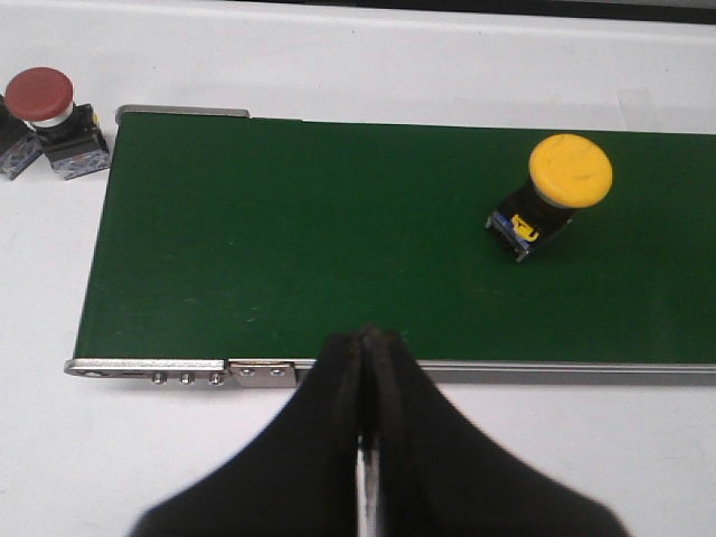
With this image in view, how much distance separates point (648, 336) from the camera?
0.302m

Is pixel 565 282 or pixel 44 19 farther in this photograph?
pixel 44 19

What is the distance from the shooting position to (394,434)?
8.2 cm

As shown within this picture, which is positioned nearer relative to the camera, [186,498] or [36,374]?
[186,498]

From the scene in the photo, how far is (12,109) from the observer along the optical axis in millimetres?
325

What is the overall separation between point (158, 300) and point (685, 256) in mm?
298

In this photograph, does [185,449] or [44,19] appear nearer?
[185,449]

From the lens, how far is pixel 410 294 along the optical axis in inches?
11.86

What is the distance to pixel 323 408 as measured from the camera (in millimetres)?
85

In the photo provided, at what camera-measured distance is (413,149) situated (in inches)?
13.33

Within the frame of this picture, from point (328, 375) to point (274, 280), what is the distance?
0.676ft

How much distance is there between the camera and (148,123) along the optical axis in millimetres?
333

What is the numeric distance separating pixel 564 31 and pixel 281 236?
1.084 feet

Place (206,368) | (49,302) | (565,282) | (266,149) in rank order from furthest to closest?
(49,302), (266,149), (565,282), (206,368)

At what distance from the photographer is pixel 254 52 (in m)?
0.444

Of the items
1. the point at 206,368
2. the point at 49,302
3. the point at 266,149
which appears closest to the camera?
the point at 206,368

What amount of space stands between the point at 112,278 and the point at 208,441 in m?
0.113

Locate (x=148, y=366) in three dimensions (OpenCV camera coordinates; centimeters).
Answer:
(-10.5, 6.1, 27.5)

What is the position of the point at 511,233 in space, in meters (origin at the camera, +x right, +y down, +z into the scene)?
(0.083, -0.006, 0.297)

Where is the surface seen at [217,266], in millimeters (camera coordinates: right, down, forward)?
(-77, 13, 300)

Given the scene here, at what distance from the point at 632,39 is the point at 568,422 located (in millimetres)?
335

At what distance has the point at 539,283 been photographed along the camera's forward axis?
0.309 meters
